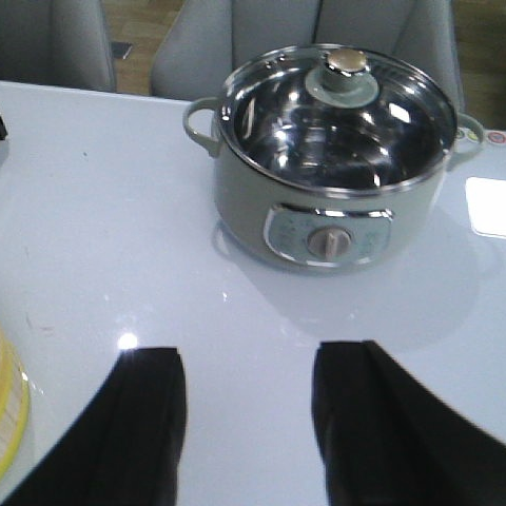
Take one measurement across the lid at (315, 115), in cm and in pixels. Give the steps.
Real size ~ 22.8 cm
Edge pixels: (222, 98), (453, 142)
Apparent size = sqrt((453 - 222)**2 + (142 - 98)**2) = 235 px
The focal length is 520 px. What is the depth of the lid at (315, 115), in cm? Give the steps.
Distance = focal length * real size / apparent size = 520 * 22.8 / 235 = 50.5 cm
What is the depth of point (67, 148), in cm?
68.7
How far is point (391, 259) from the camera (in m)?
0.58
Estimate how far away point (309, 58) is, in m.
0.56
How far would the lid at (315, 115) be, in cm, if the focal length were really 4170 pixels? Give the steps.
Distance = focal length * real size / apparent size = 4170 * 22.8 / 235 = 404.6 cm
